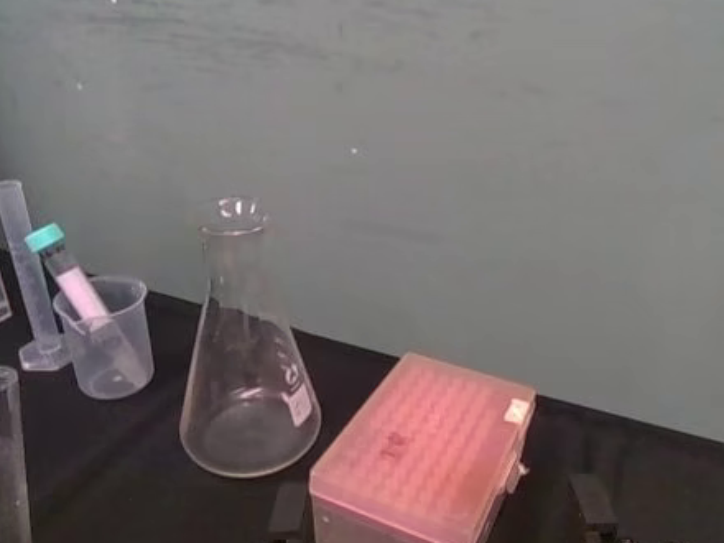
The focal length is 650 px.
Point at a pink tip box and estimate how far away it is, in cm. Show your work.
Position in the image: (418, 471)
Endpoints: (341, 431), (500, 503)
Size in pixels = √((500 - 341)² + (503 - 431)²) = 175 px
Real size ≈ 8.7 cm
Distance from the camera = focal length · real size / size in pixels = 650 · 8.7 / 175 = 32.3 cm
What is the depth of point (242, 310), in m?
0.350
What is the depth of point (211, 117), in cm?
78.1
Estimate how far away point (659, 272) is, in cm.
65.3
